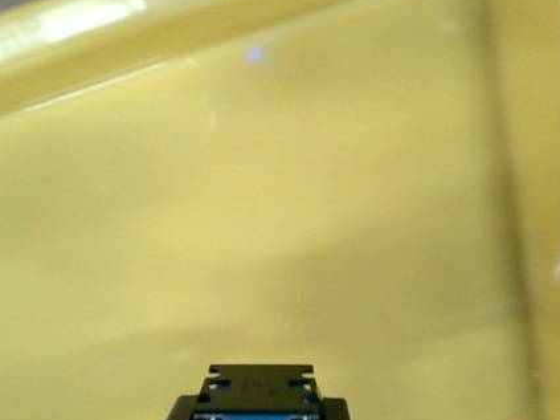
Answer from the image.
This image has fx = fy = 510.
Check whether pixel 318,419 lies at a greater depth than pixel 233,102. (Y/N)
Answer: N
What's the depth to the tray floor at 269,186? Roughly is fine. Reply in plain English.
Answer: Looking through the camera, the tray floor at 269,186 is about 0.19 m away.
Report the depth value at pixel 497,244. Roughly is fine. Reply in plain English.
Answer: The distance from the camera to pixel 497,244 comes out to 0.20 m.
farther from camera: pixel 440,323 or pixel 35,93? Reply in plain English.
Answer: When pixel 440,323 and pixel 35,93 are compared by camera distance, the farther is pixel 440,323.
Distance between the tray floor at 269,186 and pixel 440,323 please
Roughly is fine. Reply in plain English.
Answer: Between the tray floor at 269,186 and pixel 440,323, the distance is 0.09 m.
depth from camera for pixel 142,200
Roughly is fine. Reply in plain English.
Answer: Pixel 142,200 lies at roughly 0.19 m from the camera.
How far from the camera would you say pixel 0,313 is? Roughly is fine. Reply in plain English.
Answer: Pixel 0,313 lies at roughly 0.20 m from the camera.
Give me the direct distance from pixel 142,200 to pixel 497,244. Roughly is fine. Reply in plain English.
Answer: distance from pixel 142,200 to pixel 497,244 is roughly 0.14 m
